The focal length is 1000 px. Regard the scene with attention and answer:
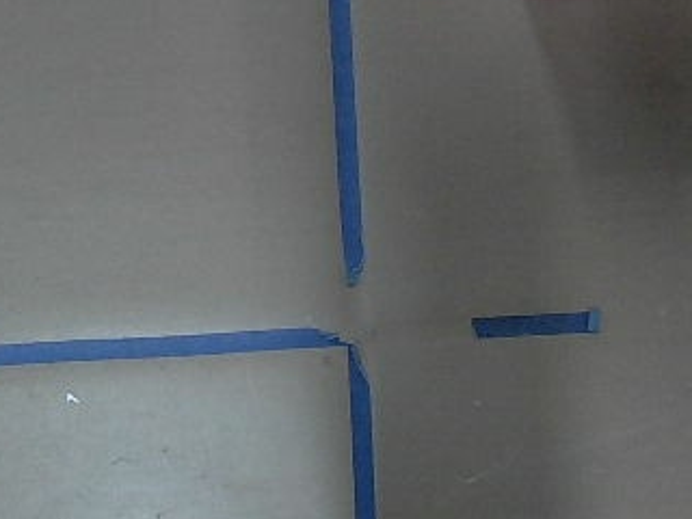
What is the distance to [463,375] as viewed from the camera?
48.3cm

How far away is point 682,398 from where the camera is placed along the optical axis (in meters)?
0.486

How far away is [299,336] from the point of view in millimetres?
481

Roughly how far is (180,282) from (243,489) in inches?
4.14

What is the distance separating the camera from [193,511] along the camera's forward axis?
1.570ft

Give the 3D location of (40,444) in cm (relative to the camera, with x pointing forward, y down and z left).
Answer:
(47.6, 8.9, 14.8)

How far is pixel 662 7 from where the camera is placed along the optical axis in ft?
1.598

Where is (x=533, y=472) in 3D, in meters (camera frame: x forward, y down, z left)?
(0.483, 0.104, -0.091)

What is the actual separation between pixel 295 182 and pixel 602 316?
16.1cm

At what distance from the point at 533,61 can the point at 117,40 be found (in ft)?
0.641

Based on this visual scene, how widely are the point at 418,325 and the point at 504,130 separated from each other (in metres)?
0.101

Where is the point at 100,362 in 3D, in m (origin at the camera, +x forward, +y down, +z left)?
(0.478, 0.049, 0.118)

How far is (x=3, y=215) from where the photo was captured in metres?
0.477

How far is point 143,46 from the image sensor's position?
0.480m

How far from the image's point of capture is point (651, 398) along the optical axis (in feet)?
1.593

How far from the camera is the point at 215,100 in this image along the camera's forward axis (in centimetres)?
48.1

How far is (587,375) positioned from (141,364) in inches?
8.47

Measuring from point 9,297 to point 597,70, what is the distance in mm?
299
